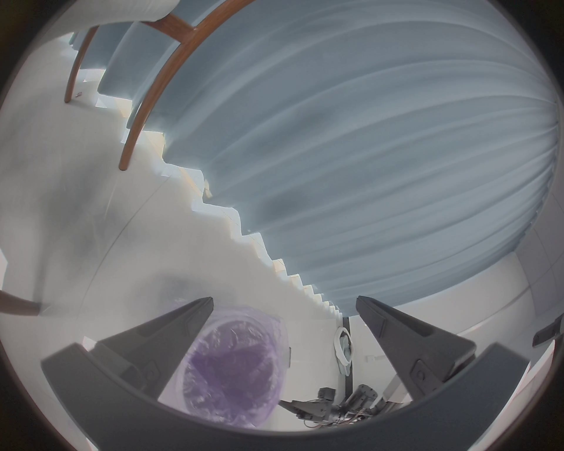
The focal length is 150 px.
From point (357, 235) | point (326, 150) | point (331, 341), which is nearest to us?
point (326, 150)

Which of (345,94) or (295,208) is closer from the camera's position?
(345,94)

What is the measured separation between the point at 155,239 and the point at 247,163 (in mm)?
343

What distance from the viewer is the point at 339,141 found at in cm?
36.8

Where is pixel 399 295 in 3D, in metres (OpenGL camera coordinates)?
(1.075, -0.632, -1.103)

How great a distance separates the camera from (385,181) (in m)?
0.41

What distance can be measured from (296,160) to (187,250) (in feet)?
1.45

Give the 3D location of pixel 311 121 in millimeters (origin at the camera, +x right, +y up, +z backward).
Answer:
(71, 250, -314)

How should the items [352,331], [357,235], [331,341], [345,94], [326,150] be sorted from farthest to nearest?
[352,331]
[331,341]
[357,235]
[326,150]
[345,94]

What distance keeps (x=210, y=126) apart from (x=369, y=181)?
19.17 inches

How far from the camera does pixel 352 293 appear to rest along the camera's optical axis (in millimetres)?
1052

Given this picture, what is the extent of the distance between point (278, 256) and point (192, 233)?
1.403 ft

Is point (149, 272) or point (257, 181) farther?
point (257, 181)

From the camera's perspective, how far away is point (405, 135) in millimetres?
321

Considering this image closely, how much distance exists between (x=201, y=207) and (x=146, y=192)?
214mm

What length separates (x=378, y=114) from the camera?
273 millimetres

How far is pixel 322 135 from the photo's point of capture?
12.97 inches

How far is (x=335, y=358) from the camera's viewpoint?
3.884 ft

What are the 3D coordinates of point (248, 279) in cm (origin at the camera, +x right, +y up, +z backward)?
(-15.1, -24.2, -65.8)

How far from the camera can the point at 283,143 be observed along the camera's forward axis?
0.36m

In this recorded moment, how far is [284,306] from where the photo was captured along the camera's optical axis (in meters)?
0.80

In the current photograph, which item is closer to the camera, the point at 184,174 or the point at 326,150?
the point at 326,150

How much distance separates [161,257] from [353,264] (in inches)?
34.27
